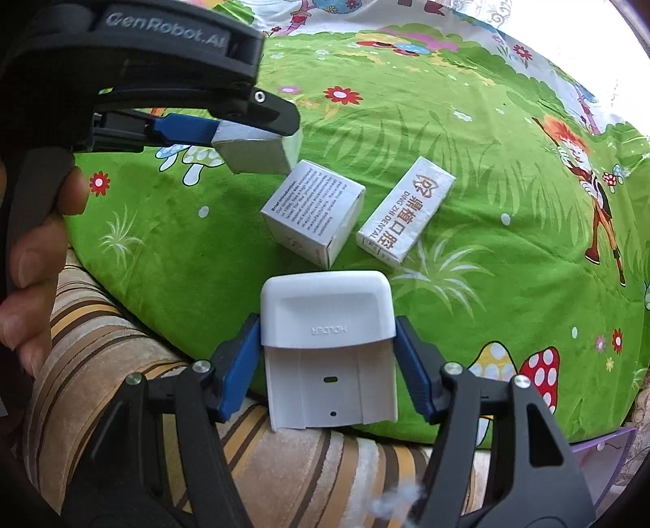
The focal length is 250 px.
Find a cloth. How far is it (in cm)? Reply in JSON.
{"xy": [447, 163], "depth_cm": 17.8}
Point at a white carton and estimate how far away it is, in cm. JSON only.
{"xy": [313, 215], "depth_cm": 12.0}
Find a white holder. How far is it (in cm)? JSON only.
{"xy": [329, 349], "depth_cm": 11.0}
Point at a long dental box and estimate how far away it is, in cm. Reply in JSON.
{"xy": [406, 211], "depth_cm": 14.4}
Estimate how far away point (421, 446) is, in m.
0.110
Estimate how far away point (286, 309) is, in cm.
10.7
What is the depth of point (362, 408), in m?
0.106
